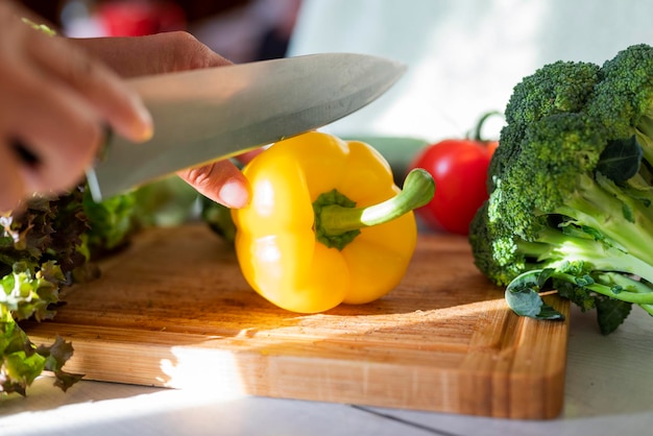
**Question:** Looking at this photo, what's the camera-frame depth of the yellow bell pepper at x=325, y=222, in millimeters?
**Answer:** 565 mm

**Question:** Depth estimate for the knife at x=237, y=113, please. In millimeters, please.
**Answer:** 512 mm

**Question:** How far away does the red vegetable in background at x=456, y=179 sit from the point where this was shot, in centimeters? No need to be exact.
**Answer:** 69 cm

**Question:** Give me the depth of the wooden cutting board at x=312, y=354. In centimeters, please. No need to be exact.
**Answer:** 51 cm

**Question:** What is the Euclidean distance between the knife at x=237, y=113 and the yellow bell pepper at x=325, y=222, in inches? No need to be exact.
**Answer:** 3 in

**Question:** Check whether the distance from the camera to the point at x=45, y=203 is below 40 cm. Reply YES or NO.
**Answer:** NO

